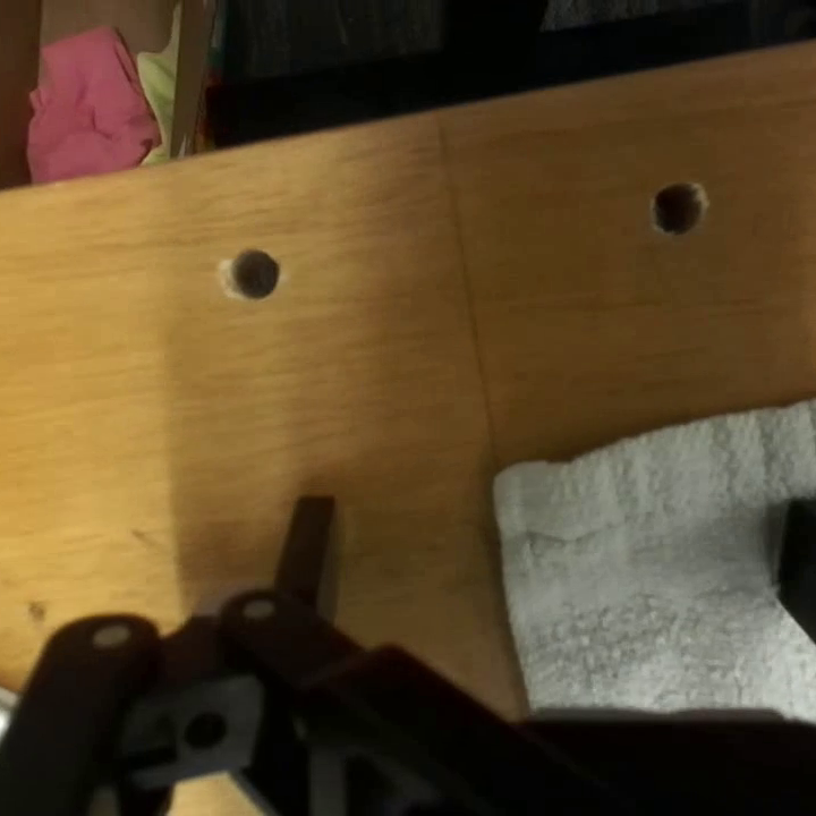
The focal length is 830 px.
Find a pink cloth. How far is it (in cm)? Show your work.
Pixel: (95, 128)
Edge pixels: (34, 113), (142, 92)
Size in the image = √((142 − 34)² + (113 − 92)²) = 110 px
Actual size ≈ 13.7 cm
Distance from the camera = focal length × actual size / size in the image = 830 × 13.7 / 110 = 103.4 cm
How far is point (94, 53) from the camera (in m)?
0.993
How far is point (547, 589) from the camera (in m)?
0.164
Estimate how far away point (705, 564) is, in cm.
16.2
